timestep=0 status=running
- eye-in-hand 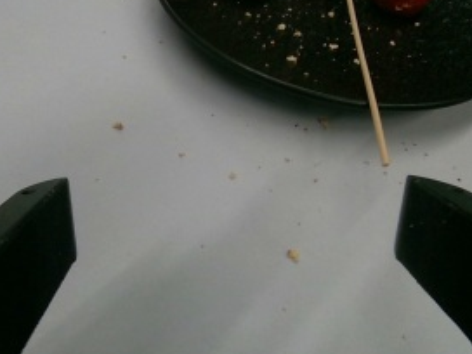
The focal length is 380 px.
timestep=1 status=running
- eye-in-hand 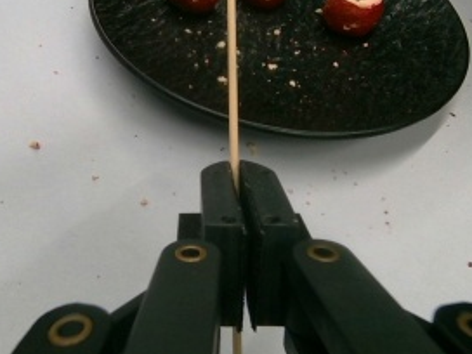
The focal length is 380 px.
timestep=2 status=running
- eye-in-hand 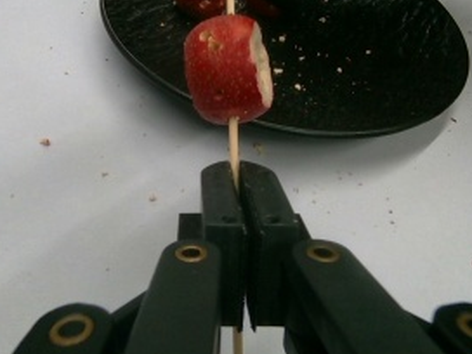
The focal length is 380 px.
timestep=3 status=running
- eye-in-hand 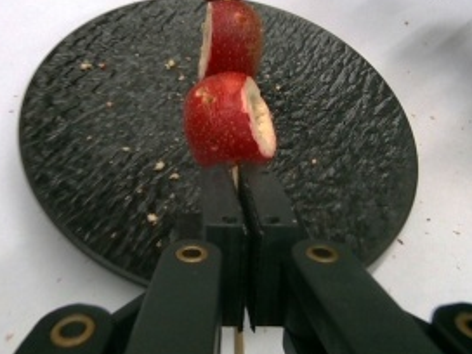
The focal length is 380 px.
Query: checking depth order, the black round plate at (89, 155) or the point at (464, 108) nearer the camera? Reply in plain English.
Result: Of the black round plate at (89, 155) and the point at (464, 108), the camera is closer to the black round plate at (89, 155).
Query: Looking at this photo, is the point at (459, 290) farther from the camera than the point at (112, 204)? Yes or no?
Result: Yes.
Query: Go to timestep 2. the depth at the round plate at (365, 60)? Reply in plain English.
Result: Seen from the camera, the round plate at (365, 60) lies at a depth of 8.7 inches.
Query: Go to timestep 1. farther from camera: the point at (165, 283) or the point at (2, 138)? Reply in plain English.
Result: Of the point at (165, 283) and the point at (2, 138), the one farther from the camera is the point at (2, 138).
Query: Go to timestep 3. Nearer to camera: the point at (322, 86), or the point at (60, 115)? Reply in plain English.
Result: Between the point at (322, 86) and the point at (60, 115), the one more in the foreground is the point at (60, 115).
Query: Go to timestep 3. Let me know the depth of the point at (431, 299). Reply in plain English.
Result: Measured from the camera, the point at (431, 299) is 7.4 inches away.
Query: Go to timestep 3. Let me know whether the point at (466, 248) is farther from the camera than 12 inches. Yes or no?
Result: No.
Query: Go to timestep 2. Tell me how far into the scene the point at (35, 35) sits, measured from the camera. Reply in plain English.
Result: The camera sees the point at (35, 35) at a depth of 7.9 inches.
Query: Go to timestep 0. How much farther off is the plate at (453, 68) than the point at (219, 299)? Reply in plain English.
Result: Depth-wise, the plate at (453, 68) exceeds the point at (219, 299) by 2.7 inches.
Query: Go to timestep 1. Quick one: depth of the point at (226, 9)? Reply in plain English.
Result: The distance from the camera to the point at (226, 9) is 8.7 inches.
